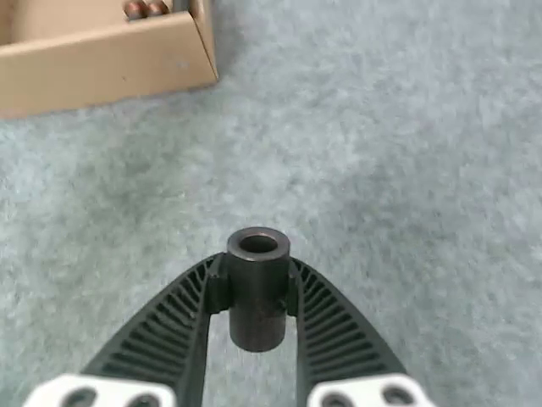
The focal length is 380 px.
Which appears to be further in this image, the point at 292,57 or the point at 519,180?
the point at 292,57

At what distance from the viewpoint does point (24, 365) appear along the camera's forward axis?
24.9 centimetres

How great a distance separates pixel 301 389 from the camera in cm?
8.3

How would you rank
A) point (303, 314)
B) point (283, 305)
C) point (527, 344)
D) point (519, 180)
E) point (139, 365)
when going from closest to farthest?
1. point (139, 365)
2. point (303, 314)
3. point (283, 305)
4. point (527, 344)
5. point (519, 180)

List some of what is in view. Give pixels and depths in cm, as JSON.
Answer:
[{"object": "dark cylindrical sleeve", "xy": [258, 284], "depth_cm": 12.0}]

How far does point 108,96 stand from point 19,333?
18.4cm

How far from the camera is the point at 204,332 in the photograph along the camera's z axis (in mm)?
104

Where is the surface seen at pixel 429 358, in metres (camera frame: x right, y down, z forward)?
(0.091, 0.093, 0.232)

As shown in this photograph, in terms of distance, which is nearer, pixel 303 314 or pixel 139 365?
pixel 139 365

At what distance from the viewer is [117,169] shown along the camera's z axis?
11.66 inches

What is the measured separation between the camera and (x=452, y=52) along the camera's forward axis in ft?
1.016

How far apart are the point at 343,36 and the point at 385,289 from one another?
0.212m

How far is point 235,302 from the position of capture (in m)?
0.126

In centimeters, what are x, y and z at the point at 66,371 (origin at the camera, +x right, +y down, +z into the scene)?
(-13.7, 10.8, 24.6)

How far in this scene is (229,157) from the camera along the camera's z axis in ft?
0.958

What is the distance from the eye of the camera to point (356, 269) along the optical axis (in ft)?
0.834

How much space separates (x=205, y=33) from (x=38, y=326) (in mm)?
228
